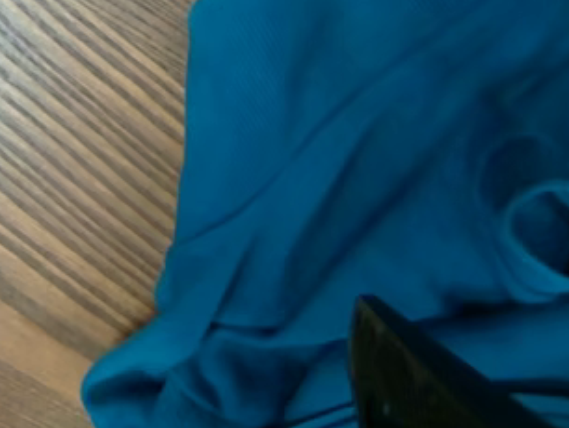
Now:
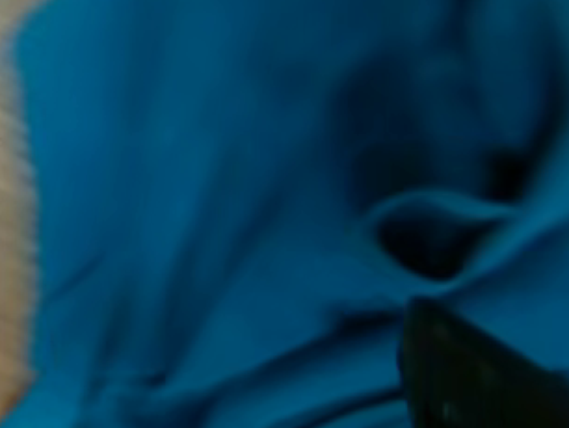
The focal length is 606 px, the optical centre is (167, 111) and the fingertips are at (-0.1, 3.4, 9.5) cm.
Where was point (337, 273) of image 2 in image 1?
[461, 258]
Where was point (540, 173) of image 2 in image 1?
out of view
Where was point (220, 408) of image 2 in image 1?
[322, 368]
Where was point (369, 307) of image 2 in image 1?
[487, 295]
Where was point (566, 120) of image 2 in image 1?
out of view
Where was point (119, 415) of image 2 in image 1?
[223, 359]
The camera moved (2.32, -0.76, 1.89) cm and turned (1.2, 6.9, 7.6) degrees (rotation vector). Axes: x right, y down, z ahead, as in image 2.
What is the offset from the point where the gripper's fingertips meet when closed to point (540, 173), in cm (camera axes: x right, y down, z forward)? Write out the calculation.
Match in image 1: out of view, so can't triangulate
Estimated depth ≈ 19.9 cm
Right of the camera ≈ 12.4 cm
Down from the camera ≈ 2.1 cm
From the fingertips = (right, down, depth) − fingertips = (12.4, 2.1, 19.9) − (-0.1, 3.4, 9.5) = (12.5, -1.3, 10.4) cm
Between the fingers? no
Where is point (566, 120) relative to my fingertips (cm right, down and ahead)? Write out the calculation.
Match in image 1: out of view, so can't triangulate
Estimated depth ≈ 19.4 cm
Right of the camera = (x − centre x) × depth ÷ focal length = (566 − 167) × 19.4 ÷ 606 = 12.8 cm
Down from the camera = (y − centre y) × depth ÷ focal length = (120 − 111) × 19.4 ÷ 606 = 0.3 cm
From the fingertips = (right, down, depth) − fingertips = (12.8, 0.3, 19.4) − (-0.1, 3.4, 9.5) = (12.9, -3.1, 9.9) cm
Between the fingers? no
